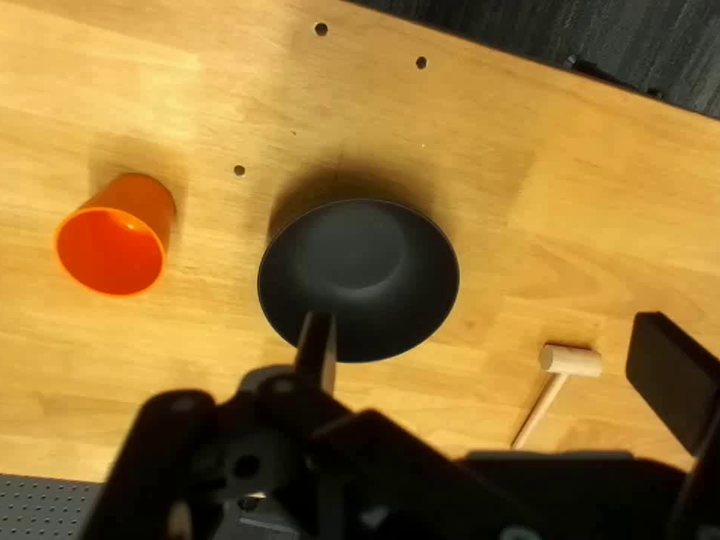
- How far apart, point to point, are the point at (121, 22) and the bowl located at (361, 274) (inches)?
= 10.9
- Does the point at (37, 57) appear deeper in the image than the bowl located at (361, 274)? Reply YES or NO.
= NO
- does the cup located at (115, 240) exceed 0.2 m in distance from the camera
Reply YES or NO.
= YES
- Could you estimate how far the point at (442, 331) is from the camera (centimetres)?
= 57.9
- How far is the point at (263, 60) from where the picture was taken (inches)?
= 16.5
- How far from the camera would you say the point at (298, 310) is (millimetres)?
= 507
